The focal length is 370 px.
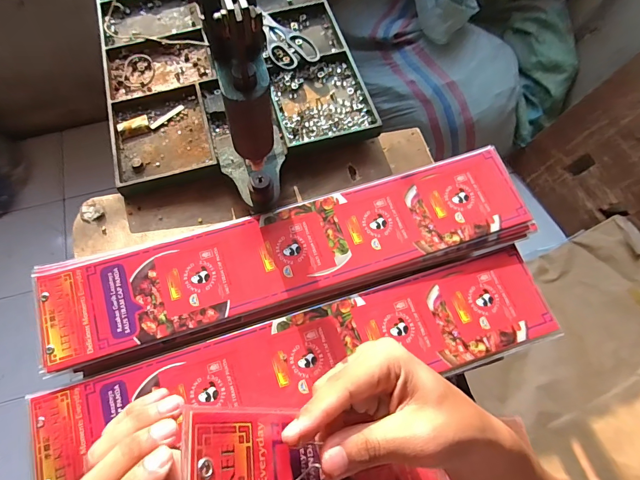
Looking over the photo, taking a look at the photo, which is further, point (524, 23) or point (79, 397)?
point (524, 23)

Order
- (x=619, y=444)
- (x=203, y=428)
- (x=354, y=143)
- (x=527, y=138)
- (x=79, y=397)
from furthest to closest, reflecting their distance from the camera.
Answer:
1. (x=527, y=138)
2. (x=619, y=444)
3. (x=354, y=143)
4. (x=79, y=397)
5. (x=203, y=428)

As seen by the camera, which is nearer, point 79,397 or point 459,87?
point 79,397

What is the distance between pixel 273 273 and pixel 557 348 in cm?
99.9

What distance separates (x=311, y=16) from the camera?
60.5 cm

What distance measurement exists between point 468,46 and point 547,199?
0.571 m

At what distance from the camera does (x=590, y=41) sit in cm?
135.5

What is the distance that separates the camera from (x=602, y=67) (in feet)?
4.339

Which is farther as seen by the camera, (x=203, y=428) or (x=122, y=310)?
(x=122, y=310)

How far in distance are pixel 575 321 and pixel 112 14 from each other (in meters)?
1.344

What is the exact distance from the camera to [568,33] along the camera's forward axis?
1387 millimetres

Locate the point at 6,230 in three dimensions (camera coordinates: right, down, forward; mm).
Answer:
(-1201, -38, 1290)

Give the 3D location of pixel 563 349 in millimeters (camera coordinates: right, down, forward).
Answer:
(656, 301, 1095)

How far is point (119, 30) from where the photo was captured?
584 millimetres

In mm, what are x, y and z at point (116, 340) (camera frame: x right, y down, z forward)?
(-220, 108, 373)

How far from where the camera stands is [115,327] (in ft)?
1.239

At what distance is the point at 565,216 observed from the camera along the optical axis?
133.1cm

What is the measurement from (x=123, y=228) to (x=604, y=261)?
1.331m

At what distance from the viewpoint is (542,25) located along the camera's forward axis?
1.393 metres

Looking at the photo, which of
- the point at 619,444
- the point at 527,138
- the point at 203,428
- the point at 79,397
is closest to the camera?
the point at 203,428

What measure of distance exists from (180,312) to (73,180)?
1.280 meters

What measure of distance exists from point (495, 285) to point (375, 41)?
0.970m

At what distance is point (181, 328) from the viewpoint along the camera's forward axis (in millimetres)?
388
